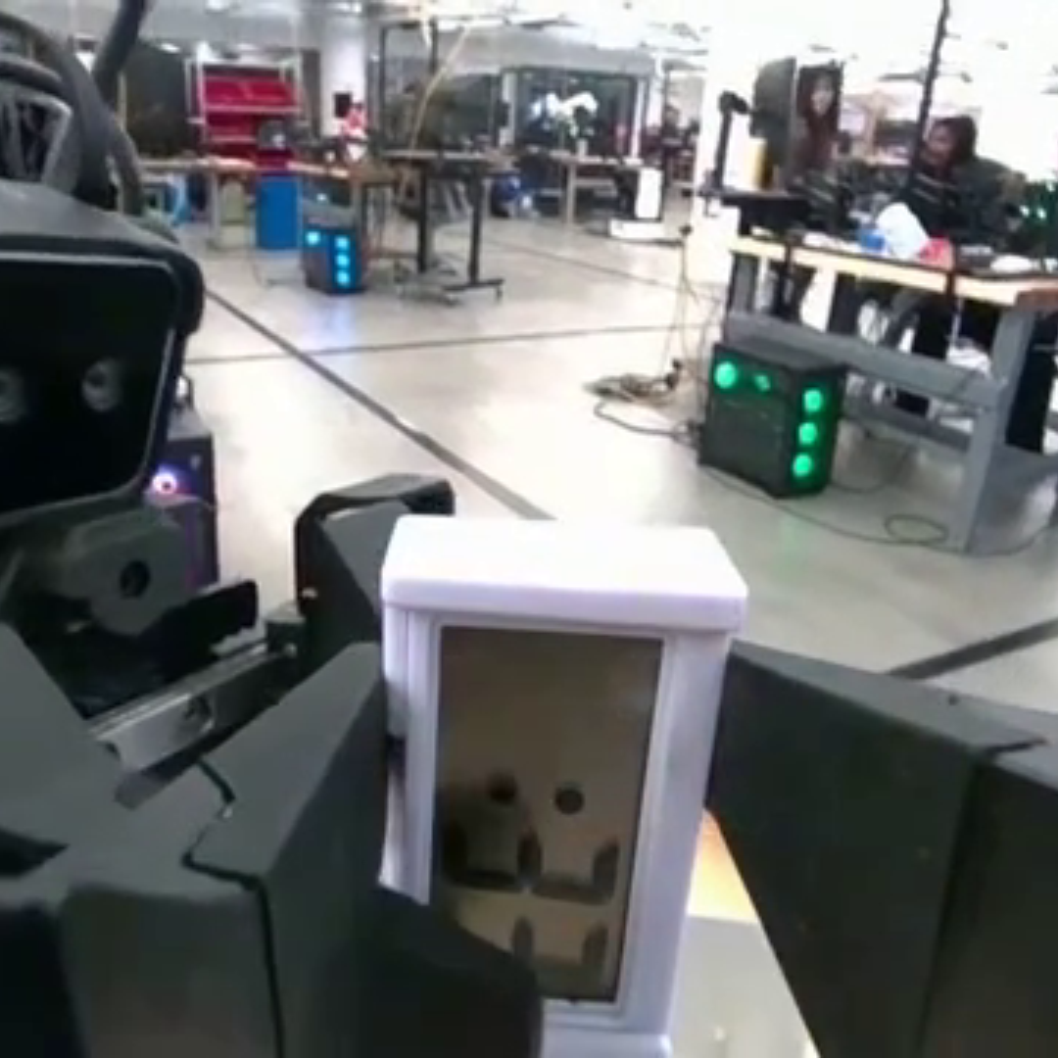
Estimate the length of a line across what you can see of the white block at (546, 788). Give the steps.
Actual size ≈ 3.1 cm
Opposite edges: (395, 783), (704, 795)
Apparent size = √((704 - 395)² + (795 - 783)²) = 309 px
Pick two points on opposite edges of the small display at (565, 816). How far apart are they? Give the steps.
Actual size ≈ 2.1 cm
Opposite edges: (437, 808), (640, 821)
Apparent size = √((640 - 437)² + (821 - 808)²) = 203 px
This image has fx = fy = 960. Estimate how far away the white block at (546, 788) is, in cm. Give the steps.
Distance = focal length × actual size / apparent size = 960 × 3.1 / 309 = 9.6 cm
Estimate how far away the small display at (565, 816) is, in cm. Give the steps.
Distance = focal length × actual size / apparent size = 960 × 2.1 / 203 = 9.9 cm
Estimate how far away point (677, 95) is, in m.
5.900
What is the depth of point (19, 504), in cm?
15.4
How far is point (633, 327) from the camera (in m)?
5.405
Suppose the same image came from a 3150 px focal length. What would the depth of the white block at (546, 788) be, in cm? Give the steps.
Distance = focal length × actual size / apparent size = 3150 × 3.1 / 309 = 31.6 cm
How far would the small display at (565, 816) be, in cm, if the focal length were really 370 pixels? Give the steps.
Distance = focal length × actual size / apparent size = 370 × 2.1 / 203 = 3.8 cm
